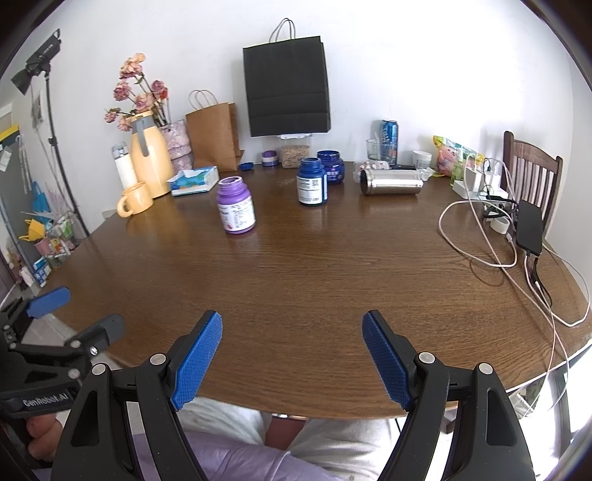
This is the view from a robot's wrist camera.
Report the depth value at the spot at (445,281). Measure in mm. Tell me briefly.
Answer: The estimated depth of the spot at (445,281) from the camera is 283 millimeters.
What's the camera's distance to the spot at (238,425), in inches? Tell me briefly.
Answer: The spot at (238,425) sits 10.7 inches from the camera.
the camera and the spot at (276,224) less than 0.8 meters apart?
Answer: Yes
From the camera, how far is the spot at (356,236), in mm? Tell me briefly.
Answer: From the lens, the spot at (356,236) is about 390 millimeters away.
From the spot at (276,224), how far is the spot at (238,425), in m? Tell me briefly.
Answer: The spot at (238,425) lies at a distance from the spot at (276,224) of about 0.370 meters.
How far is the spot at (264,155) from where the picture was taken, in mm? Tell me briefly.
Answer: Relative to the camera, the spot at (264,155) sits at a depth of 769 millimeters.
